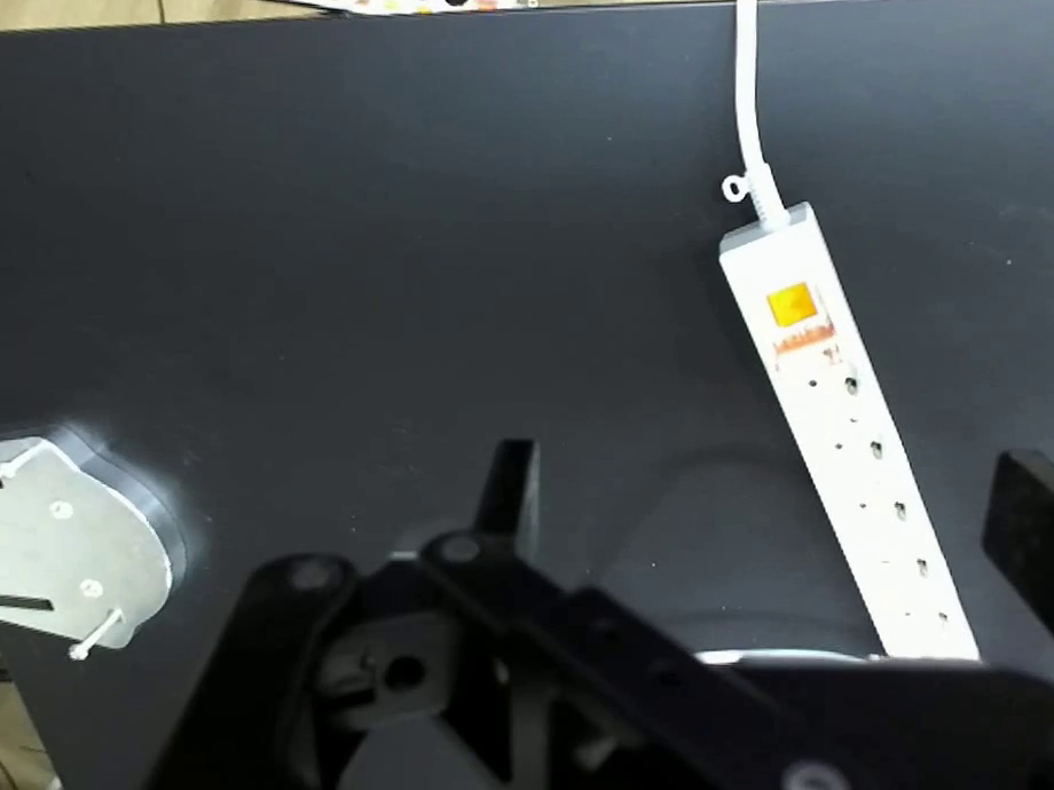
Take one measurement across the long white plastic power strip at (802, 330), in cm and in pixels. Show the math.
Actual size ~ 5.2 cm
Edges: (755, 346), (852, 314)
Apparent size = sqrt((852 - 755)**2 + (346 - 314)**2) = 102 px
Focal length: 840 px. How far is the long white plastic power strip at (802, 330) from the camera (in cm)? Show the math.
Depth = focal length * actual size / apparent size = 840 * 5.2 / 102 = 42.8 cm
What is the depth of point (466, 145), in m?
0.46
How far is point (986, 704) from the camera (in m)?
0.09
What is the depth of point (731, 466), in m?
0.52
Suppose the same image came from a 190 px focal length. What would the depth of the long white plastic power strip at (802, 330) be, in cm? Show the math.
Depth = focal length * actual size / apparent size = 190 * 5.2 / 102 = 9.7 cm
